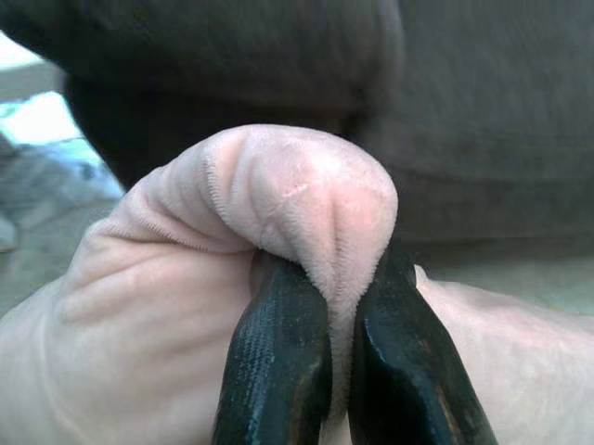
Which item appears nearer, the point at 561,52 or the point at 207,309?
the point at 207,309

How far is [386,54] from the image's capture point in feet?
0.804

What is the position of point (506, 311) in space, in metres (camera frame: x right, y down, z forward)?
(0.082, 0.037, 0.147)

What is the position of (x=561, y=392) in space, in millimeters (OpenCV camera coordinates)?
(96, 64, 137)

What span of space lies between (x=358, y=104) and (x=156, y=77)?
13.5 cm

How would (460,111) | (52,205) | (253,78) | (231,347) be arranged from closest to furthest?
1. (231,347)
2. (253,78)
3. (460,111)
4. (52,205)

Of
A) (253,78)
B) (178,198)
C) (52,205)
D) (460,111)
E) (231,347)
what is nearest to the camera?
(231,347)

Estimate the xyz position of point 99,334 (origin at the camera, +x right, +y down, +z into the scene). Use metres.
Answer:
(-0.060, 0.034, 0.110)

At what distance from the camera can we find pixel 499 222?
0.411 meters

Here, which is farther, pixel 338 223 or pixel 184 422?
pixel 184 422

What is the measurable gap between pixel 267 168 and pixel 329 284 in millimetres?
26

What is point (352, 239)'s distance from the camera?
0.068 meters

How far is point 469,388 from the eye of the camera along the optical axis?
0.056 m

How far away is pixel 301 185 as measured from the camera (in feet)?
0.223

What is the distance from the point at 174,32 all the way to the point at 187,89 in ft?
0.138

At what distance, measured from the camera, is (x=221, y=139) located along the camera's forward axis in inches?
3.61

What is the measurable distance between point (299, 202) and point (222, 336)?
0.061m

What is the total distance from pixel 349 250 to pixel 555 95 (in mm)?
347

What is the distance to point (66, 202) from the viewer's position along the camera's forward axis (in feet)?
2.675

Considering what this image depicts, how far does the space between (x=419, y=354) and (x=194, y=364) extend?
0.074m

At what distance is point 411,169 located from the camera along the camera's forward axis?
33.0cm

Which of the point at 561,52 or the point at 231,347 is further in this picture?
the point at 561,52

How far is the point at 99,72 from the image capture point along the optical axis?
217 millimetres
